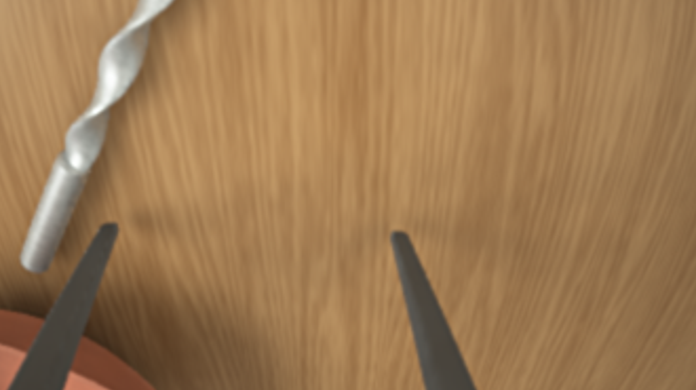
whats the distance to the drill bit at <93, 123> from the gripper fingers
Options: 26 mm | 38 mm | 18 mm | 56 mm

56 mm

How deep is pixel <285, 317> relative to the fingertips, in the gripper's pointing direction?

7 mm

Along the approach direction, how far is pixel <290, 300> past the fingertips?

7 mm

